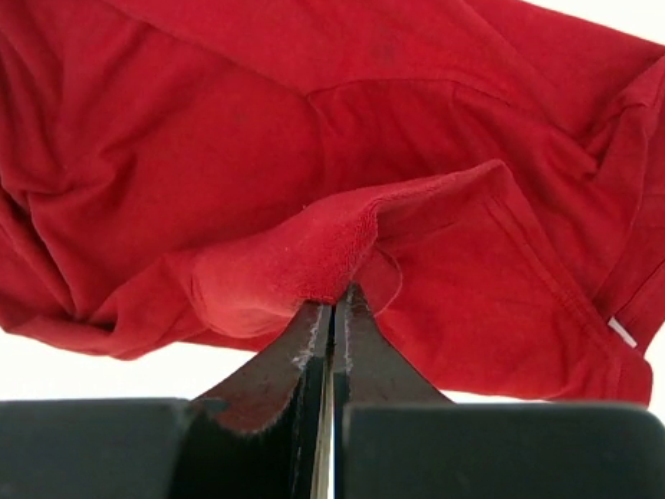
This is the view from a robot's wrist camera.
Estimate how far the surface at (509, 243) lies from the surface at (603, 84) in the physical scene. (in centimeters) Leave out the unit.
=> 9.9
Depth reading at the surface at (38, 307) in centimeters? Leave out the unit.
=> 39.4
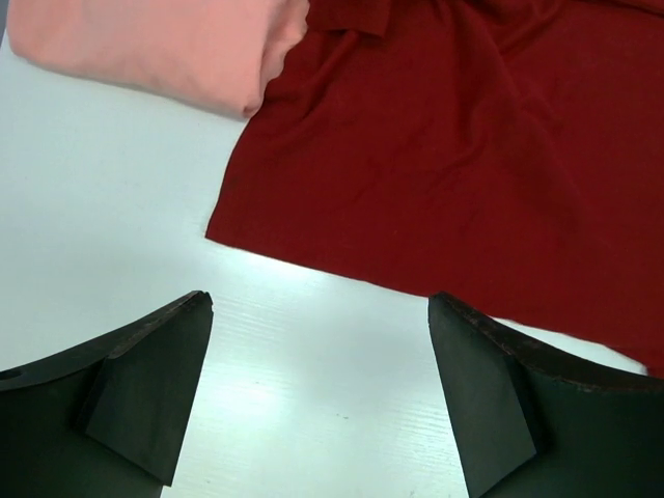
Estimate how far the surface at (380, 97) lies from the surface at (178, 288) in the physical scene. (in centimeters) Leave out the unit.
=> 23.0
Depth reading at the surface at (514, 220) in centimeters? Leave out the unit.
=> 33.1
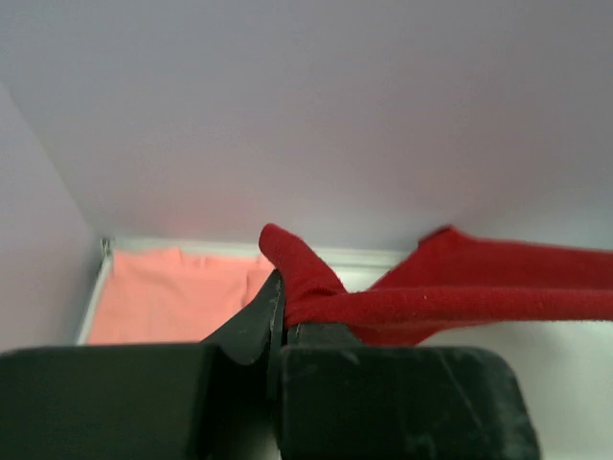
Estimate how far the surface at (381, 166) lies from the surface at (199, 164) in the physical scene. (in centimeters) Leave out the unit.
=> 25.3
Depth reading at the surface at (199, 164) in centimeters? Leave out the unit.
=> 51.8
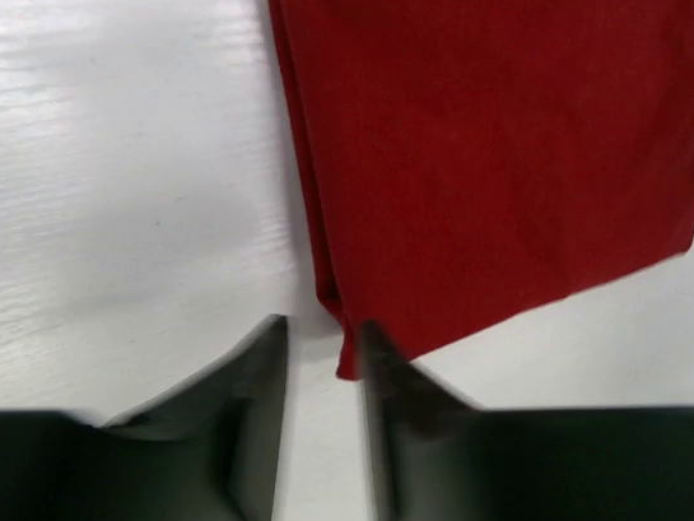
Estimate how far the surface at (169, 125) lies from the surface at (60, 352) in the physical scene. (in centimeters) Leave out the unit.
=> 8.9
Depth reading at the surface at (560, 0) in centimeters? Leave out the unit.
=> 20.5
